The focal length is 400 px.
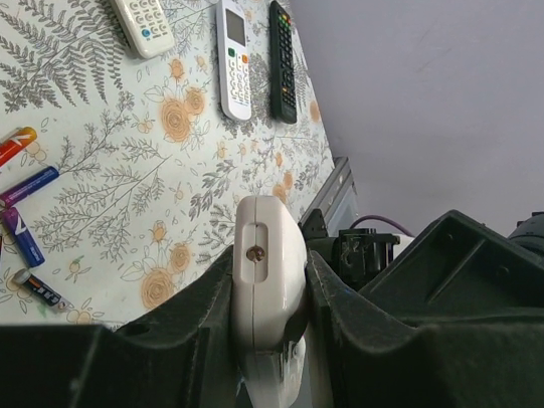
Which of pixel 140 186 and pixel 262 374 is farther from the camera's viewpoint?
pixel 140 186

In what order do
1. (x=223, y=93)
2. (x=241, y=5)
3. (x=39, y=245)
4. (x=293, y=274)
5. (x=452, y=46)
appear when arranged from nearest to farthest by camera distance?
(x=293, y=274) → (x=39, y=245) → (x=223, y=93) → (x=241, y=5) → (x=452, y=46)

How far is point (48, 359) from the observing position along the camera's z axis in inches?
1.28

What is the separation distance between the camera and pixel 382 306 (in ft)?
0.554

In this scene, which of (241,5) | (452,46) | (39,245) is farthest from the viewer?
(452,46)

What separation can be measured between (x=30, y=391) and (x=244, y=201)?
0.090 metres

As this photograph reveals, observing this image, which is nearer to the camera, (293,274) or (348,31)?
(293,274)

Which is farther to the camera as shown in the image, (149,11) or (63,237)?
(149,11)

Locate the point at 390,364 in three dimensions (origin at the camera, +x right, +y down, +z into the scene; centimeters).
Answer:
(1.3, 1.8, 4.3)

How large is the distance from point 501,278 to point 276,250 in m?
0.138

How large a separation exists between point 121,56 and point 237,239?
1.012 ft

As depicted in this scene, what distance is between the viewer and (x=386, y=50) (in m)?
0.684

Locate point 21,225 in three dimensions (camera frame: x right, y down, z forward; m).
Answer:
(-0.167, 0.014, 0.263)

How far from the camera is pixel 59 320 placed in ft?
0.951

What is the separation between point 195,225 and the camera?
1.396ft

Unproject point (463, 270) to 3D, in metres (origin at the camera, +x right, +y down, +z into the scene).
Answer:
(0.093, 0.033, 0.190)

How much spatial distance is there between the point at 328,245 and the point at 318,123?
254 mm

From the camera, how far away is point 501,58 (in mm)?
619

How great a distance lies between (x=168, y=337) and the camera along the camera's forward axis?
0.067 m

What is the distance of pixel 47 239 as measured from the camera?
287 mm

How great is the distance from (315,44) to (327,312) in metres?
0.721

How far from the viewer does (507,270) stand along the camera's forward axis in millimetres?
186

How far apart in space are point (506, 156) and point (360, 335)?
29.65 inches
